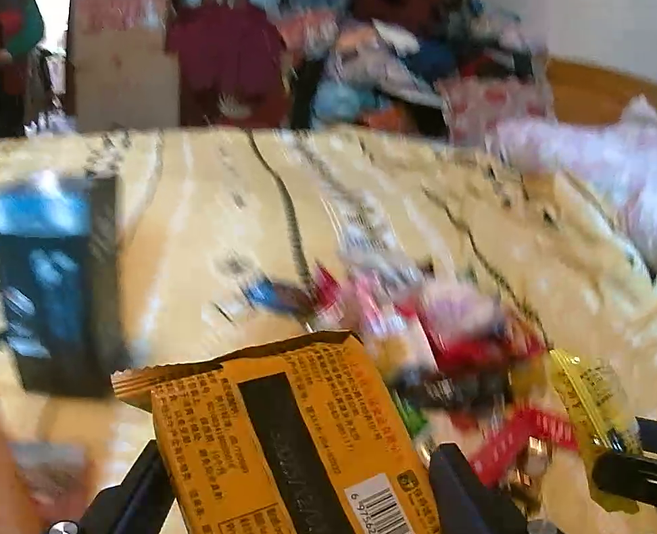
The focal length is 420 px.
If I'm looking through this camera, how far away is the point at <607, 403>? 15.2 cm.
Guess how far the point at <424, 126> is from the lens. Roughly 148.5 cm from the viewpoint.
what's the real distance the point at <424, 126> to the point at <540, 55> They're about 58.3 cm apart.
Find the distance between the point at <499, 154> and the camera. The point at <499, 154> sits about 98.1 cm away.
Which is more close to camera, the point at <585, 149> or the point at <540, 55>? The point at <585, 149>, it seems.
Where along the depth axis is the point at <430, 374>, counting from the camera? Maybe 36.6 cm.
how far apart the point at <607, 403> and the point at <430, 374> They're about 22.1 cm apart.
